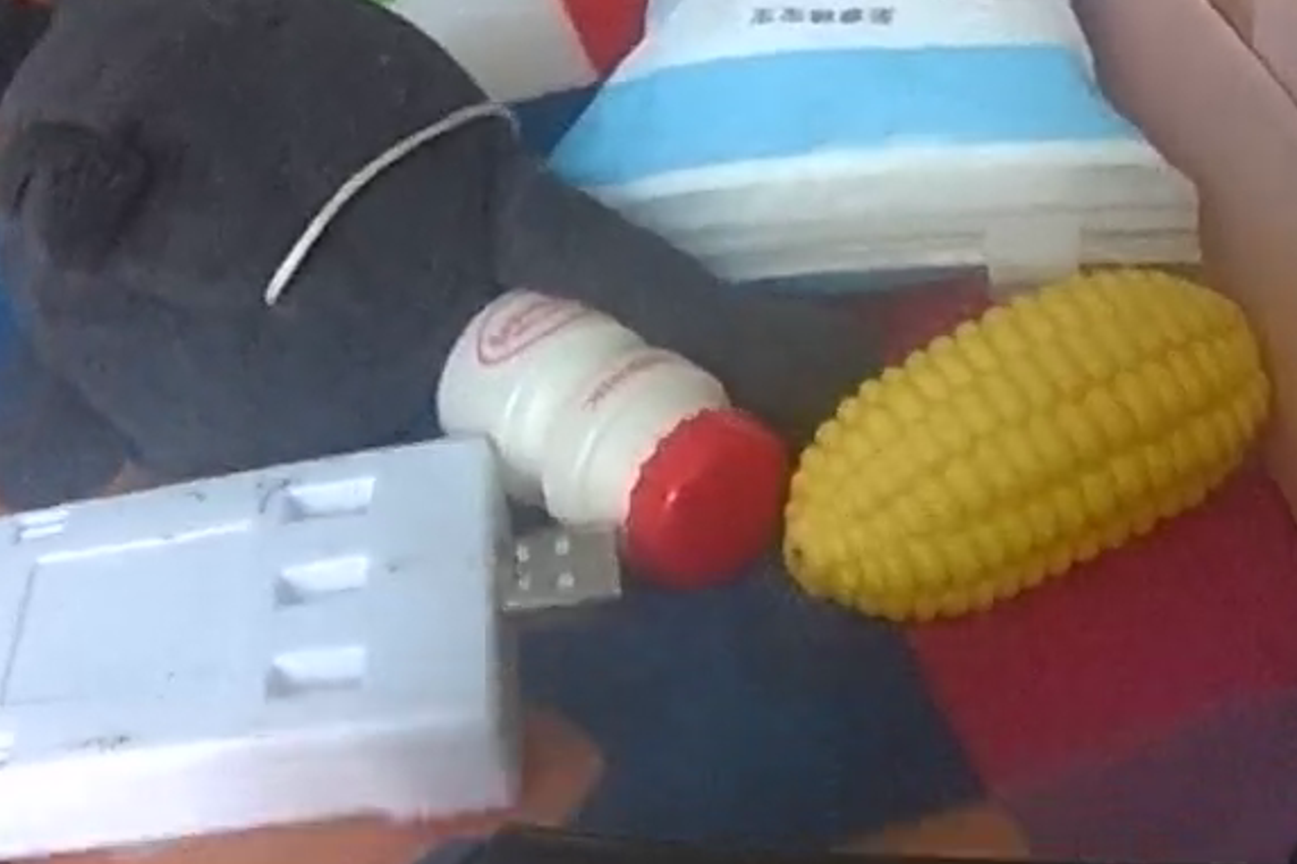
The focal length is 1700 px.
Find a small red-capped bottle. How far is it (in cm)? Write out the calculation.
Pixel: (615, 422)
Endpoints: (562, 532), (670, 350)
Apparent span = sqrt((670 - 562)**2 + (532 - 350)**2) = 212 px
Real span ~ 2.5 cm
Distance from the camera = focal length * real span / apparent span = 1700 * 2.5 / 212 = 20.0 cm
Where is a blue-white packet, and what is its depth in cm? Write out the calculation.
Pixel: (865, 71)
Endpoints: (571, 132), (1093, 63)
Apparent span = sqrt((1093 - 571)**2 + (132 - 63)**2) = 527 px
Real span ~ 7.5 cm
Distance from the camera = focal length * real span / apparent span = 1700 * 7.5 / 527 = 24.2 cm
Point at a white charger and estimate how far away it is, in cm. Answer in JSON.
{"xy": [207, 683], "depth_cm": 17.1}
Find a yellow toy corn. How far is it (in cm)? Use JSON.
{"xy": [1035, 445], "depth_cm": 18.7}
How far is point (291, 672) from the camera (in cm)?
17.5
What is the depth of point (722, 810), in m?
0.180
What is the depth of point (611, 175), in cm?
23.2
